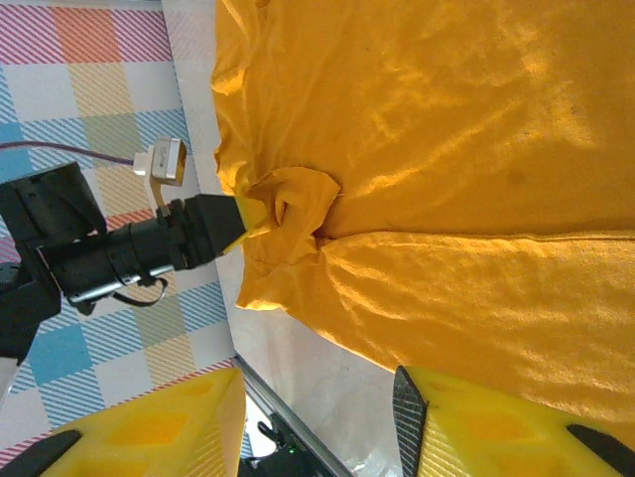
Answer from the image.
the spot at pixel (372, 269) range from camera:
313 millimeters
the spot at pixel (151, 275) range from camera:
374 millimeters
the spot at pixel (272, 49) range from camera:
369 millimeters
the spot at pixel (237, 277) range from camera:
650 millimeters
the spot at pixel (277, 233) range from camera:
435 millimeters
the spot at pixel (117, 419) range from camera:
69 millimeters
